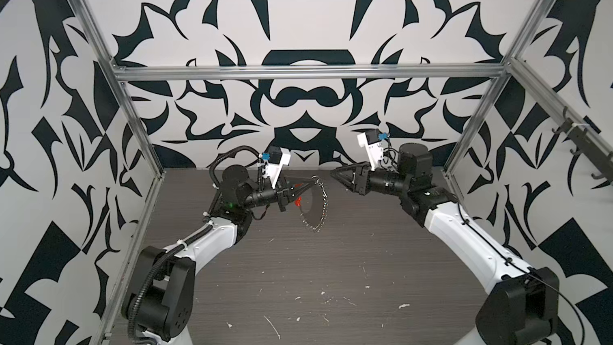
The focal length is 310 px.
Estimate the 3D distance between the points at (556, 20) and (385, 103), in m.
0.470
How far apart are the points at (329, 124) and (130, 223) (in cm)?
79.7
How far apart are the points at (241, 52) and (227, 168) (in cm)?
45.2
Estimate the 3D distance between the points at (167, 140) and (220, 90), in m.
0.320
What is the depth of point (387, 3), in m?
0.830
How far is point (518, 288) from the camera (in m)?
0.443
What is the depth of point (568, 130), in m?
0.712
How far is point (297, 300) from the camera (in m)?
0.899
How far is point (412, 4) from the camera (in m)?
0.834
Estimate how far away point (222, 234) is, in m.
0.630
